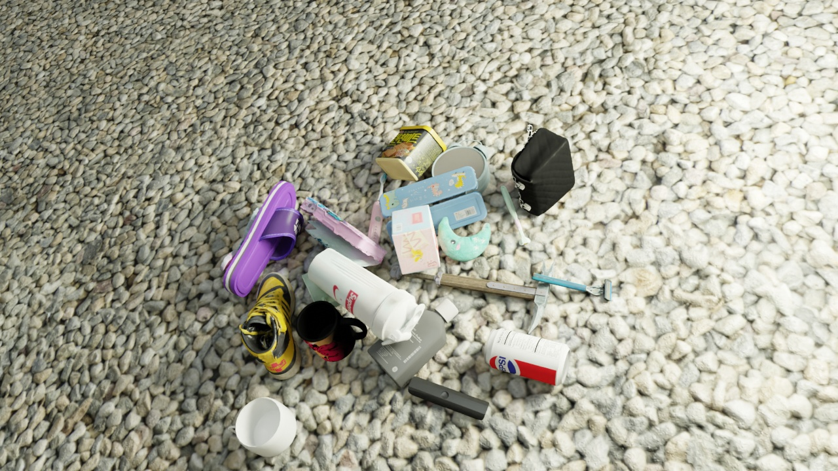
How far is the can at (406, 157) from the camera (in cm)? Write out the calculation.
Opposite edges: (432, 128), (389, 178)
Actual span across the view ≈ 14.3 cm
Span in the image = √((432 − 389)² + (178 − 128)²) = 66 px
Focal length ≈ 600 px
Distance from the camera = focal length × actual span / span in the image = 600 × 14.3 / 66 = 130.0 cm
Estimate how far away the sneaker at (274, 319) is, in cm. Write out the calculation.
Opposite edges: (271, 272), (282, 379)
Actual span across the view ≈ 21.0 cm
Span in the image = √((282 − 271)² + (379 − 272)²) = 108 px
Distance from the camera = focal length × actual span / span in the image = 600 × 21.0 / 108 = 116.7 cm
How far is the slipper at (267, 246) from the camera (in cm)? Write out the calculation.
Opposite edges: (295, 187), (232, 293)
Actual span across the view ≈ 26.2 cm
Span in the image = √((295 − 232)² + (293 − 187)²) = 123 px
Distance from the camera = focal length × actual span / span in the image = 600 × 26.2 / 123 = 127.8 cm
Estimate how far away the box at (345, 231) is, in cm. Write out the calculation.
Opposite edges: (300, 206), (380, 262)
Actual span across the view ≈ 20.1 cm
Span in the image = √((380 − 300)² + (262 − 206)²) = 98 px
Distance from the camera = focal length × actual span / span in the image = 600 × 20.1 / 98 = 123.1 cm
